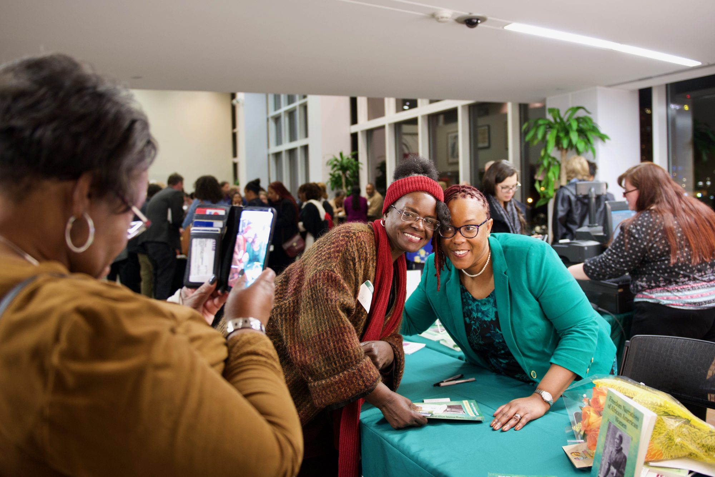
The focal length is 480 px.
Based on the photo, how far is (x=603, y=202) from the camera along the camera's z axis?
453 cm

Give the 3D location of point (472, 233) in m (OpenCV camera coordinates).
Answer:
(0.40, -0.02, 1.66)

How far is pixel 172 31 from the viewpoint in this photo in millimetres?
3783

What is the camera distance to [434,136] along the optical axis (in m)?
9.72

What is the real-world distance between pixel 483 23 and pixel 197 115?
15.1 meters

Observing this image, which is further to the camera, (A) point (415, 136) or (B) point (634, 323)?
(A) point (415, 136)

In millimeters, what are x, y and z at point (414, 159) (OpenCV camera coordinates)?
(223, -308, 1870)

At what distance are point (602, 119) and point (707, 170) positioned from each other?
4.55 feet

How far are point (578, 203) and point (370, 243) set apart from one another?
13.2 ft

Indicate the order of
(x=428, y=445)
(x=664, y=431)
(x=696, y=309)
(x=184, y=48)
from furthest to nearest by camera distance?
1. (x=184, y=48)
2. (x=696, y=309)
3. (x=428, y=445)
4. (x=664, y=431)

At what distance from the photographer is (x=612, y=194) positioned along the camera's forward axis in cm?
533

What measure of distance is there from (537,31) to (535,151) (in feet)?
12.5

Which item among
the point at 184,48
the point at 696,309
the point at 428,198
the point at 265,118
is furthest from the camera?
the point at 265,118

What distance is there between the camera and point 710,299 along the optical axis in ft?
8.13

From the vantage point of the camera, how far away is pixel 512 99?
7000 mm

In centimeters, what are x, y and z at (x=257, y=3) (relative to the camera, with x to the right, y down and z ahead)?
(-69, -162, 329)

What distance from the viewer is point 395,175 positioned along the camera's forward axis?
192 centimetres

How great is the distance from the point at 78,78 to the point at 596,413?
1282mm

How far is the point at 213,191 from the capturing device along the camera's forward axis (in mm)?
4914

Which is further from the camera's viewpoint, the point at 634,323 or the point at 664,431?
the point at 634,323

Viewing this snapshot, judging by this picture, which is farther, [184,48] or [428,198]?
[184,48]

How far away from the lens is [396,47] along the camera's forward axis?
4414 millimetres

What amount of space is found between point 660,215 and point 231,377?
8.24 ft
